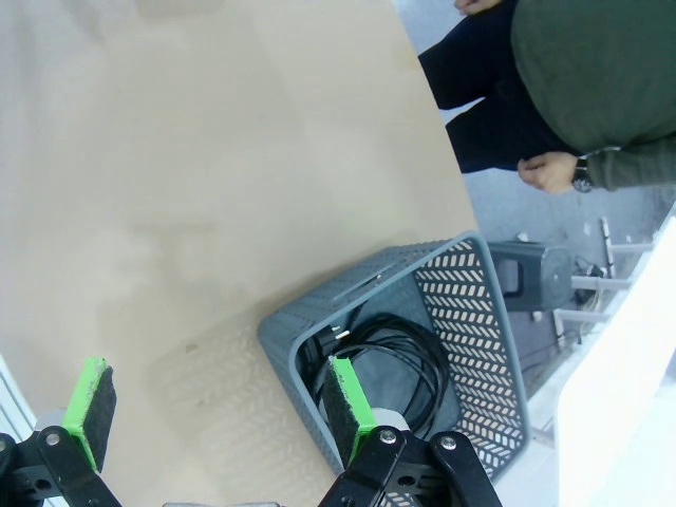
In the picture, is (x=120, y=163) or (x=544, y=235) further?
(x=544, y=235)

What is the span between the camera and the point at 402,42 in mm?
389

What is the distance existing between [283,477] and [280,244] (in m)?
0.251

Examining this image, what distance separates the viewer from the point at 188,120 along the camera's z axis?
386 millimetres

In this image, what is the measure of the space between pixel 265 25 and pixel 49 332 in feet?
1.438

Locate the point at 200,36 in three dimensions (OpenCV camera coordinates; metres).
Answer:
(-0.159, -0.276, 0.389)

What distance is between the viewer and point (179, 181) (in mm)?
383

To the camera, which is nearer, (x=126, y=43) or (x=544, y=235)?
(x=126, y=43)

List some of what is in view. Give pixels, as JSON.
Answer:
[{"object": "coiled cable", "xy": [395, 364]}]

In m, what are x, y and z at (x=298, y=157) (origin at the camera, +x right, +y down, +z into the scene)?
(-0.034, -0.110, 0.384)

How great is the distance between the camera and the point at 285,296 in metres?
0.380

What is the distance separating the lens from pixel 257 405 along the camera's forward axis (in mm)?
376

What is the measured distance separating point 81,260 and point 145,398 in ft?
0.557

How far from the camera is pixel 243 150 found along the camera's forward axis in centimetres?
38.4

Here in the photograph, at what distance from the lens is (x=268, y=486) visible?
1.223ft

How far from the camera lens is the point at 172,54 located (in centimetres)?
38.9

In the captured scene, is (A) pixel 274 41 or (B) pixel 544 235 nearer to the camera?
(A) pixel 274 41

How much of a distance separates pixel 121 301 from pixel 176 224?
105mm
